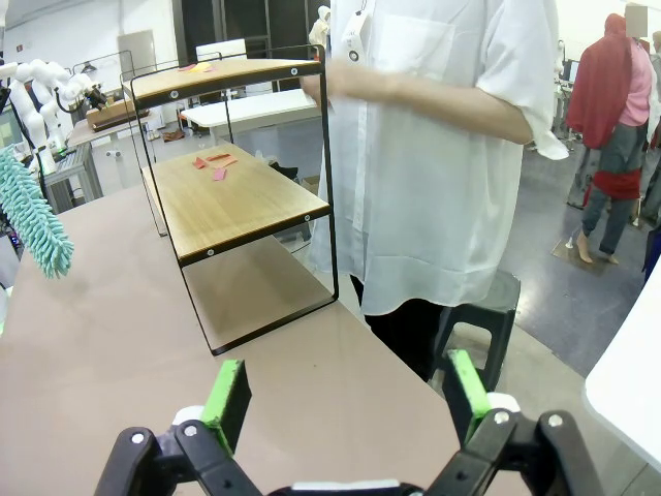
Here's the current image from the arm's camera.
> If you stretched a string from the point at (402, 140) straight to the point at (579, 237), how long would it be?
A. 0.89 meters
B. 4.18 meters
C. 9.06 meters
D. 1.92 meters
D
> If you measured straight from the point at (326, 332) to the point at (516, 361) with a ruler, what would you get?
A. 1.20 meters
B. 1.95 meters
A
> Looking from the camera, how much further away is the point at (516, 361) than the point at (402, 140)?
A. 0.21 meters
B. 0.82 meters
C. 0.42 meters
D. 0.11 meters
B
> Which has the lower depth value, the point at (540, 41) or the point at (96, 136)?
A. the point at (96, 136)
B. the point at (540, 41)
B
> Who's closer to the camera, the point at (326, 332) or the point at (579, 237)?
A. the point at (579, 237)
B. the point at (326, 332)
B
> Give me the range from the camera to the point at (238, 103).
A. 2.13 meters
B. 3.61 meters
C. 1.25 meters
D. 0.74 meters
A
